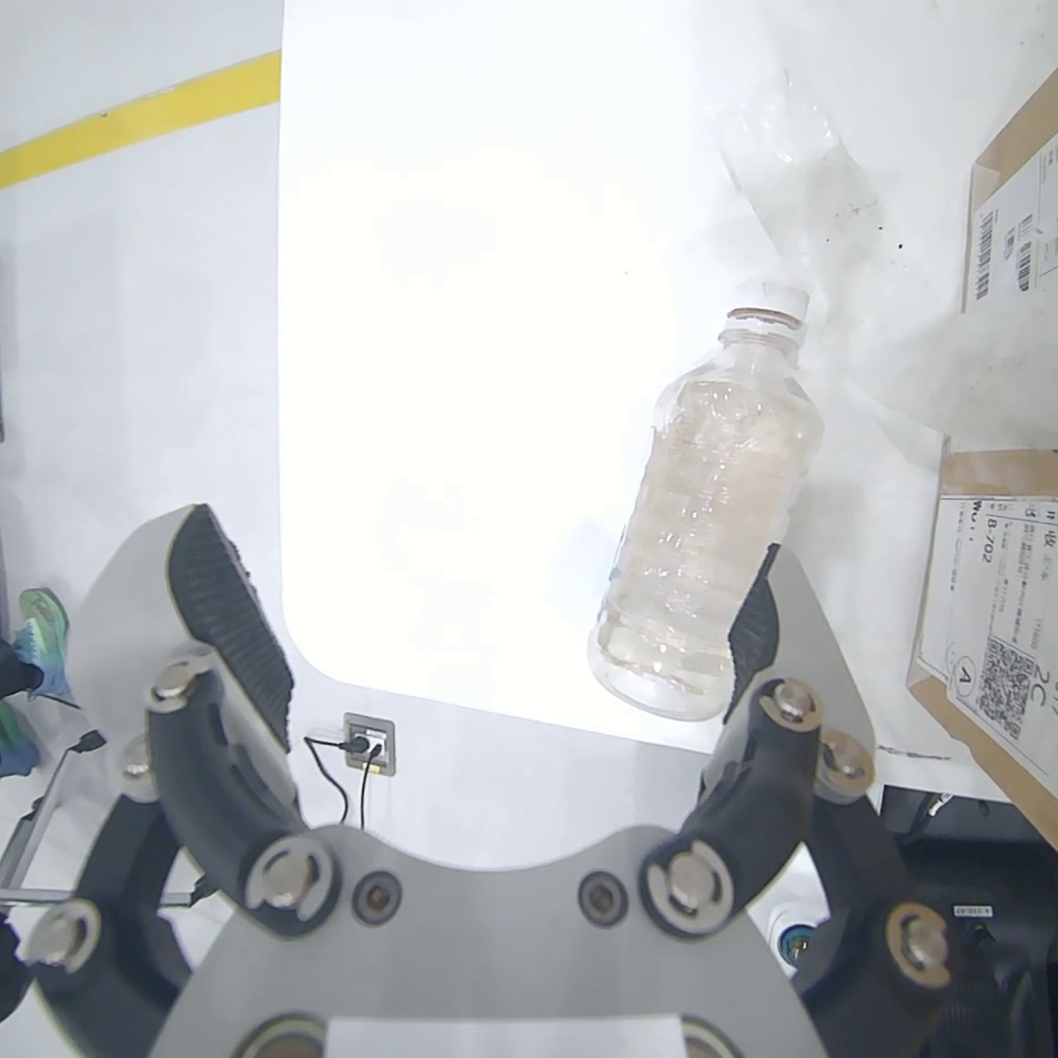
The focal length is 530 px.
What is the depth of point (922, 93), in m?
0.212
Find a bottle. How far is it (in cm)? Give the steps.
Location: (734, 426)
Edge pixels: (640, 706), (786, 286)
Size in pixels = √((786 - 640)² + (706 - 286)²) = 445 px
True size ≈ 17.8 cm
Depth = focal length × true size / size in pixels = 530 × 17.8 / 445 = 21.2 cm
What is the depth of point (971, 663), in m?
0.187
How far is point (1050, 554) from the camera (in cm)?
14.6
